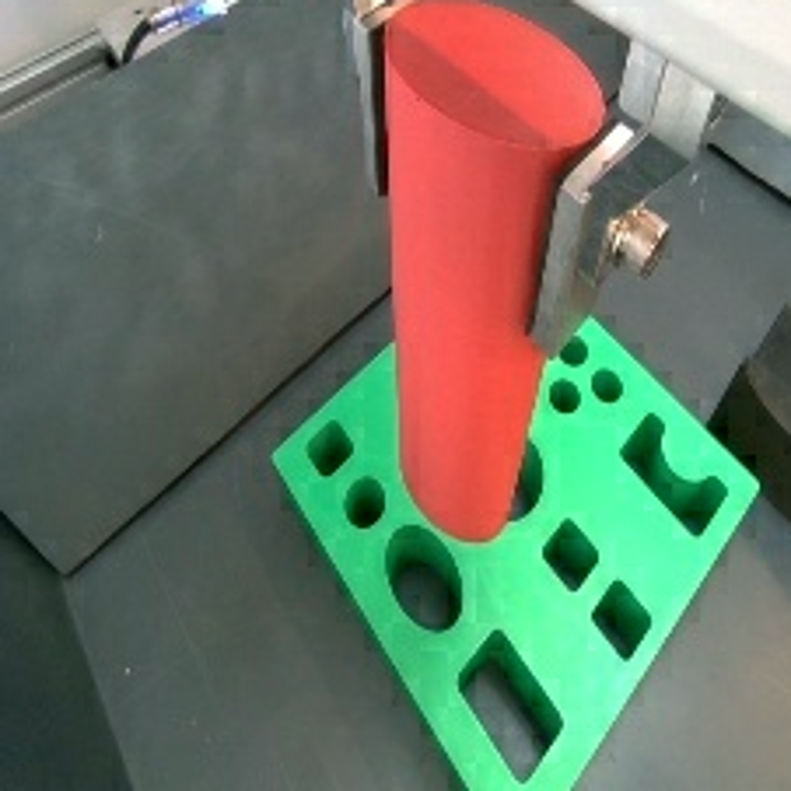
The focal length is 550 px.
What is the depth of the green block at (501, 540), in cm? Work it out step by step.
Physical span: about 23.1 cm
Endpoints: (385, 657), (657, 385)
Span in the image = sqrt((657 - 385)^2 + (657 - 385)^2) = 385 px
Depth = focal length * physical span / span in the image = 550 * 23.1 / 385 = 33.0 cm
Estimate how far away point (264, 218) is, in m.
0.437
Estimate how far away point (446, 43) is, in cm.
13.7
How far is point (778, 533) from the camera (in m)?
0.393
